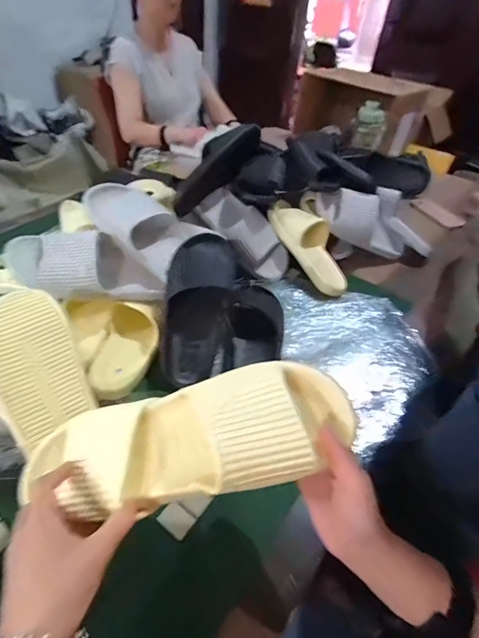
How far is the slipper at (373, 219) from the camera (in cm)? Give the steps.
Edges: (315, 195), (431, 249)
True span parallel to the image plane ≈ 31.3 cm
Span in pixels = √((431 - 315)² + (249 - 195)²) = 128 px
Focal length ≈ 350 px
Depth = focal length × true span / span in pixels = 350 × 31.3 / 128 = 85.6 cm
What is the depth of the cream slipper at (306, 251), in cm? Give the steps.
Edges: (278, 201), (346, 291)
True span parallel to the image plane ≈ 24.5 cm
Span in pixels = √((346 - 278)² + (291 - 201)²) = 113 px
Depth = focal length × true span / span in pixels = 350 × 24.5 / 113 = 75.9 cm
